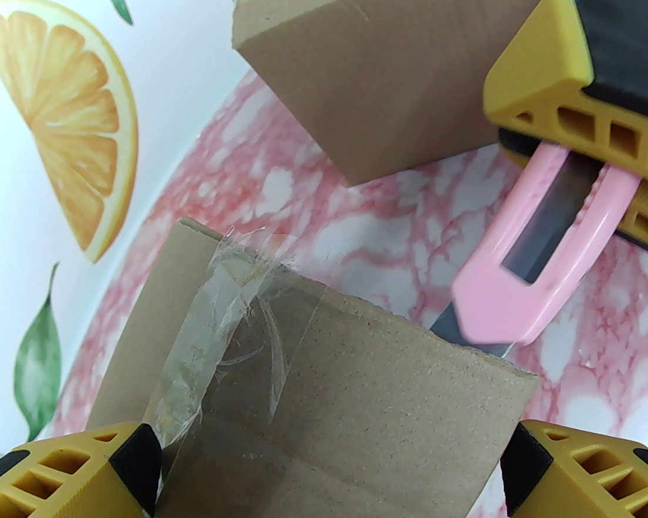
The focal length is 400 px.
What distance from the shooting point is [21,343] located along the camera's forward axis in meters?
0.389

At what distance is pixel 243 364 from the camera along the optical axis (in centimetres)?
9.4

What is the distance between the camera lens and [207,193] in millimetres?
407

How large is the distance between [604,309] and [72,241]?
0.533 m

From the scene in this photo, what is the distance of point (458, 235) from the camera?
265mm

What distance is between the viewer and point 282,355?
9.2 centimetres

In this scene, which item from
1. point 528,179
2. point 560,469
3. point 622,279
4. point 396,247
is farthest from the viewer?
point 396,247

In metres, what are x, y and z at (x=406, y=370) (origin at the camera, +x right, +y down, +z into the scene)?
(0.018, 0.024, 0.083)

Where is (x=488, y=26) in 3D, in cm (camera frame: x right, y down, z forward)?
(9.1, -12.9, 17.5)

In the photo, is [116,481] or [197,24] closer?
[116,481]

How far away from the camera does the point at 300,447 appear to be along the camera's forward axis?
0.083m

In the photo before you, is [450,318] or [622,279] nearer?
[450,318]

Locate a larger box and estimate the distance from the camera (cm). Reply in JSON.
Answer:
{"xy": [384, 70], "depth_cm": 20.8}

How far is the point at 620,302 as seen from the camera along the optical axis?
19.5 centimetres

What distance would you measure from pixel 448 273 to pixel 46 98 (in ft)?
1.419

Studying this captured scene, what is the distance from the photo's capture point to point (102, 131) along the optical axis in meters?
0.388

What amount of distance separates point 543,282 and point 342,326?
46mm

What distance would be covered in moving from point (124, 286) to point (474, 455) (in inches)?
17.30
